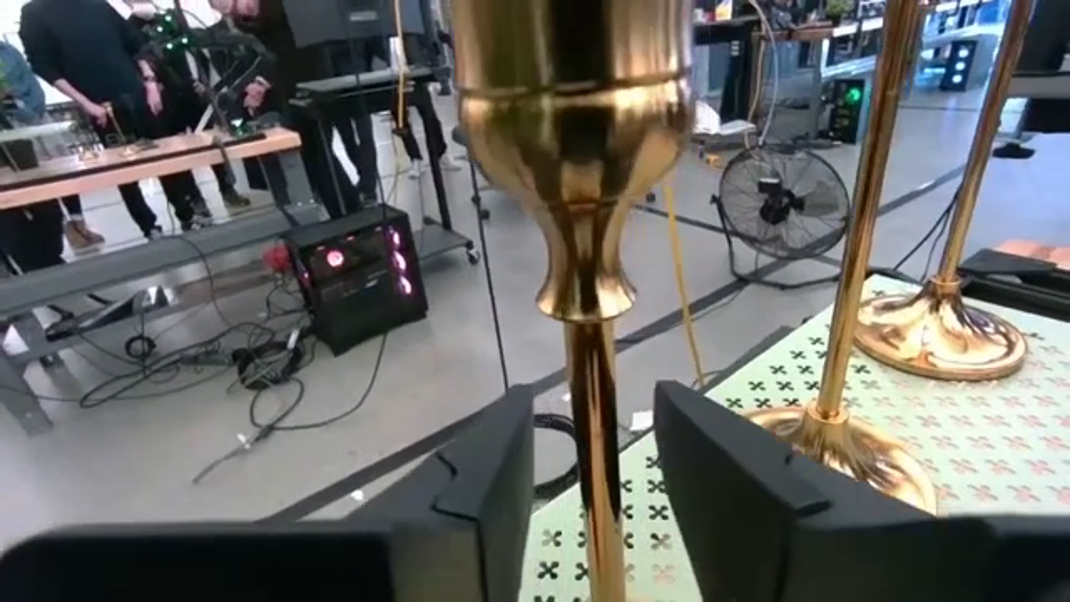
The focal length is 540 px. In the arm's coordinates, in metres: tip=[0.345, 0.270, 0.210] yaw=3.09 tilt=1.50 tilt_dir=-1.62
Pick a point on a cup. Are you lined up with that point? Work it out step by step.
Cup: at (572, 101)
Where the gripper would land if lowered vertically: below the image
Gap right in the image ≈ -0.001 m
Gap up in the image ≈ -0.016 m, after correcting for the viewing angle (in raw pixels, the point is above the landing spot)
Image right, in the arm's axes = (cos(yaw), sin(yaw)) = (cos(3.09), sin(3.09)) = (-0.999, 0.052)
Image up, in the arm's axes = (-sin(yaw), cos(yaw)) = (-0.052, -0.999)
Move = gap right × image right + gap up × image up = -0.001 × (-0.999, 0.052) + (-0.016) × (-0.052, -0.999) = (0.002, 0.016) m
New position = tip + move = (0.345, 0.270) + (0.002, 0.016) = (0.347, 0.286) m
Length of the move = √(0.002² + 0.016²) = 0.016 m
Lined up (within 0.02 m)? 0.016 < 0.02, so yes
